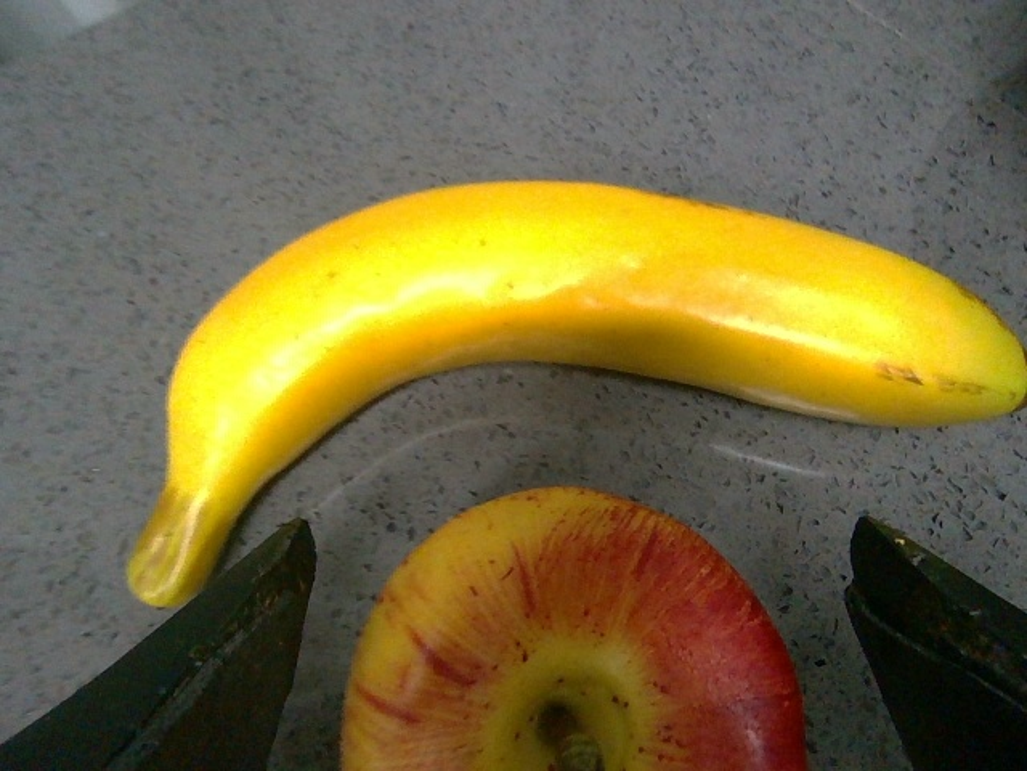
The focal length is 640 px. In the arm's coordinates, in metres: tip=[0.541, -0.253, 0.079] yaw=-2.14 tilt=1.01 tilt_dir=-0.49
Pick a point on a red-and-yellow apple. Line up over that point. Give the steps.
Red-and-yellow apple: at (578, 651)
Going straight down, the gripper lands at: (569, 529)
Error right in the picture ~ 0.001 m
Error up in the picture ~ -0.020 m
Picture right, in the arm's axes = (cos(yaw), sin(yaw)) = (cos(-2.14), sin(-2.14)) = (-0.539, -0.842)
Picture up, in the arm's axes = (-sin(yaw), cos(yaw)) = (0.842, -0.539)
Move = error right * picture right + error up * picture up = 0.001 * (-0.539, -0.842) + (-0.020) * (0.842, -0.539) = (-0.017, 0.010) m
Target = tip + move = (0.541, -0.253) + (-0.017, 0.010) = (0.524, -0.243) m
Length of the move = sqrt((-0.017)**2 + 0.010**2) = 0.01972 m
Lined up already (within 0.02 m)? 0.01972 < 0.02, so yes
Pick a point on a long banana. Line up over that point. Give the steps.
Long banana: at (562, 314)
Going straight down, the gripper lands at: (569, 529)
Error right in the picture ~ 0.000 m
Error up in the picture ~ 0.050 m
Picture right, in the arm's axes = (cos(yaw), sin(yaw)) = (cos(-2.14), sin(-2.14)) = (-0.539, -0.842)
Picture up, in the arm's axes = (-sin(yaw), cos(yaw)) = (0.842, -0.539)
Move = error right * picture right + error up * picture up = 0.000 * (-0.539, -0.842) + 0.050 * (0.842, -0.539) = (0.042, -0.027) m
Target = tip + move = (0.541, -0.253) + (0.042, -0.027) = (0.583, -0.280) m
Length of the move = sqrt(0.042**2 + (-0.027)**2) = 0.050 m
Lined up already (within 0.02 m)? 0.050 >= 0.02, so no
